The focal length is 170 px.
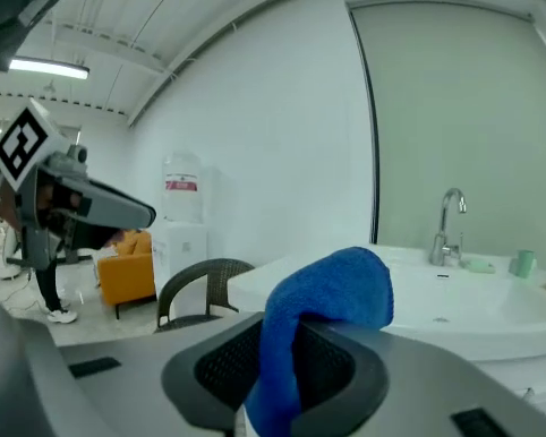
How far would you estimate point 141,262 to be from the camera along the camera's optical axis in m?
1.15

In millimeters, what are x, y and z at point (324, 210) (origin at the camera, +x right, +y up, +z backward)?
(232, 40, -749)

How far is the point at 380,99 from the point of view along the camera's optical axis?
0.69 metres

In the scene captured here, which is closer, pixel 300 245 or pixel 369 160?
pixel 369 160

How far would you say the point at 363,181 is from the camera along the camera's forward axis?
0.65 meters

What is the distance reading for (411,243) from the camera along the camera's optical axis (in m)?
0.66

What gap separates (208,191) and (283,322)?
1.18 meters

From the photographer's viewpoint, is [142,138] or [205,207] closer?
[205,207]

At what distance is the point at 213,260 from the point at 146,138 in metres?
2.06

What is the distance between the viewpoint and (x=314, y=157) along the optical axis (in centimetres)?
75.7

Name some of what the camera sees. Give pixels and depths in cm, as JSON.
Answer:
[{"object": "cloth", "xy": [330, 285], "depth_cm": 9.1}, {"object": "faucet", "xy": [438, 247], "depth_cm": 44.9}]

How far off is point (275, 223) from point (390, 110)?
0.83m

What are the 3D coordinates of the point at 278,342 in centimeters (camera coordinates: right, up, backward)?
(0.2, -7.0, -8.3)

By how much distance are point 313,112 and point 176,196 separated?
36.32 inches

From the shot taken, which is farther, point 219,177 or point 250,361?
point 219,177

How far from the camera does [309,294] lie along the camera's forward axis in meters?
0.09

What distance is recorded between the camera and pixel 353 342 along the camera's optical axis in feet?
0.20

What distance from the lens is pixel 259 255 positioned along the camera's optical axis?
95.7cm
